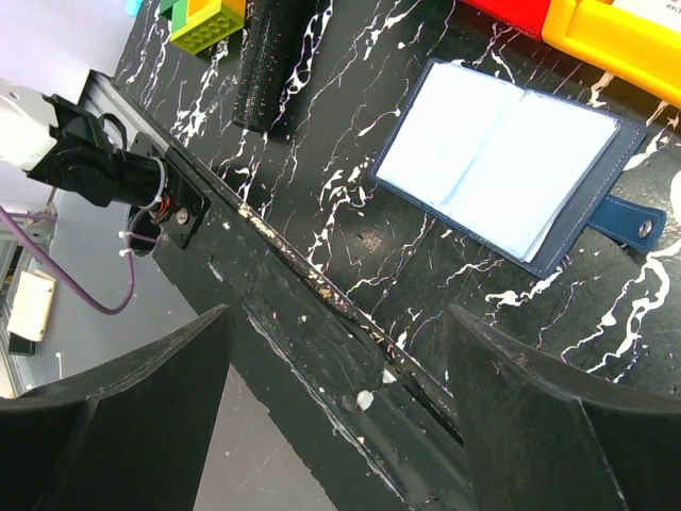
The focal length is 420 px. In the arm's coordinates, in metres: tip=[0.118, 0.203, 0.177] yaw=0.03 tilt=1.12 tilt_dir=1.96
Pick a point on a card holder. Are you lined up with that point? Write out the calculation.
Card holder: pixel (636, 226)
Where the gripper would land, going straight down: (484, 316)
Offset right in the image ≈ 0.090 m
Offset up in the image ≈ 0.048 m
Image right, in the arm's axes = (cos(yaw), sin(yaw)) = (cos(0.03), sin(0.03)) = (1.000, 0.030)
Image up, in the arm's axes = (-sin(yaw), cos(yaw)) = (-0.030, 1.000)
Move = offset right * image right + offset up * image up = 0.090 * (1.000, 0.030) + 0.048 * (-0.030, 1.000) = (0.089, 0.051) m
Target = tip + move = (0.118, 0.203) + (0.089, 0.051) = (0.207, 0.254) m
Distance to move = sqrt(0.089^2 + 0.051^2) = 0.103 m
Lined up (within 0.02 m)? 0.103 >= 0.02, so no
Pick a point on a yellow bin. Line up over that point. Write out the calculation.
Yellow bin: pixel (640, 50)
Where the gripper would land, going straight down: (484, 316)
Offset right in the image ≈ 0.099 m
Offset up in the image ≈ 0.134 m
Image right, in the arm's axes = (cos(yaw), sin(yaw)) = (cos(0.03), sin(0.03)) = (1.000, 0.030)
Image up, in the arm's axes = (-sin(yaw), cos(yaw)) = (-0.030, 1.000)
Move = offset right * image right + offset up * image up = 0.099 * (1.000, 0.030) + 0.134 * (-0.030, 1.000) = (0.095, 0.137) m
Target = tip + move = (0.118, 0.203) + (0.095, 0.137) = (0.213, 0.340) m
Distance to move = sqrt(0.095^2 + 0.137^2) = 0.167 m
Lined up before moving (within 0.02 m)? 0.167 >= 0.02, so no
